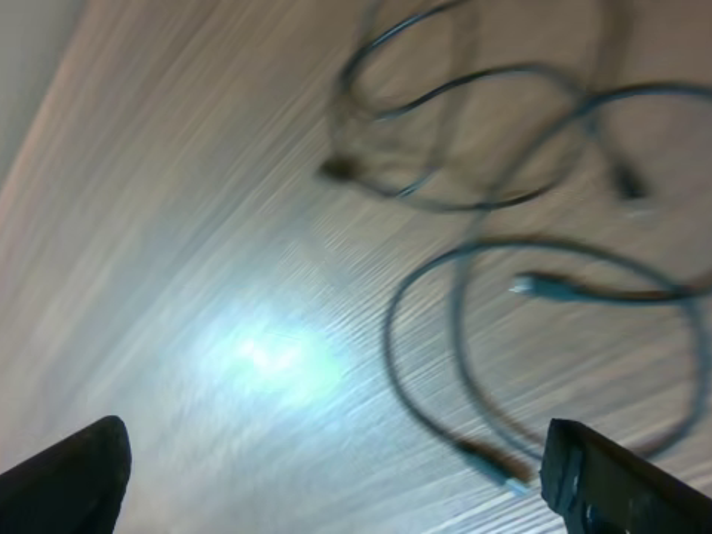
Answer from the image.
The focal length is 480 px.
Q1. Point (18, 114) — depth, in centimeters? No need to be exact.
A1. 47 centimeters.

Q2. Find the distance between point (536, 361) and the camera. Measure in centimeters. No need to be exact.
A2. 28 centimeters.

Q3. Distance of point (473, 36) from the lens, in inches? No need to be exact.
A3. 11 inches.

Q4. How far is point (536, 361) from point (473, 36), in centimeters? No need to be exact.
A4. 19 centimeters.

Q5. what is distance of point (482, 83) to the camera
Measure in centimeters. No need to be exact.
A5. 27 centimeters.

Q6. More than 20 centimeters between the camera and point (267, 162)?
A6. Yes.

